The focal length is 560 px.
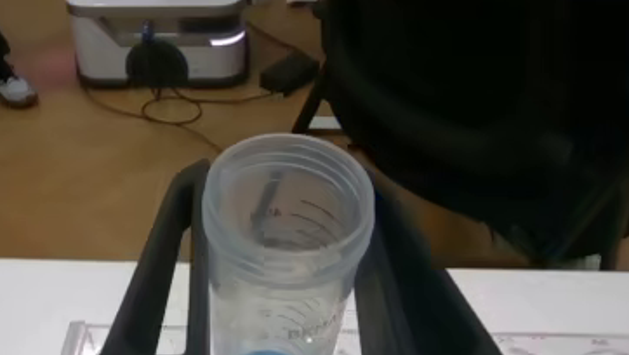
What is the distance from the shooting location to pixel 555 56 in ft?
2.14

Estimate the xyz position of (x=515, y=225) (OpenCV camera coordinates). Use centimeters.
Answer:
(28.2, 7.0, 85.3)

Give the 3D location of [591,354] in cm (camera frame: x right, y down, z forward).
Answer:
(14.1, 9.1, 30.8)

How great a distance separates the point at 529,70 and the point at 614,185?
21.6 cm

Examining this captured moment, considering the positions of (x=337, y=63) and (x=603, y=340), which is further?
(x=337, y=63)

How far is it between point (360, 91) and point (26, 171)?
1.02 m

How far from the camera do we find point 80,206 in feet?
4.49

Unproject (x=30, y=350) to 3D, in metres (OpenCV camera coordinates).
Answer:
(-0.148, 0.090, 0.270)

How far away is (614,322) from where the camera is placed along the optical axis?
0.33 metres

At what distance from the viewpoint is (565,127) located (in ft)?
2.35

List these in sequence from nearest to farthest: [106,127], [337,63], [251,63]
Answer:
[337,63] < [106,127] < [251,63]

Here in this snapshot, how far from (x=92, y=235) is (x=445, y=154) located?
0.87 metres

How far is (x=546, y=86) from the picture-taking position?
0.69 m

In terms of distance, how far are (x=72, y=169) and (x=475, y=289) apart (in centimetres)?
137.7

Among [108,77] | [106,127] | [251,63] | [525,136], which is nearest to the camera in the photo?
[525,136]

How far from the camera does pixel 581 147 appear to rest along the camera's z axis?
0.73 meters

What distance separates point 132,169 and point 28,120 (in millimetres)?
438

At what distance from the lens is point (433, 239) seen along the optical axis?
1.40 m

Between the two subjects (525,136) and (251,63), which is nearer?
(525,136)

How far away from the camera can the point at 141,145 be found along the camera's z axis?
159.4 centimetres

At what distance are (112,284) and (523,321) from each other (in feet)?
0.76

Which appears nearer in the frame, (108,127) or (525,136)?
(525,136)

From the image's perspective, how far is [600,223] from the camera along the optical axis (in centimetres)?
83.7
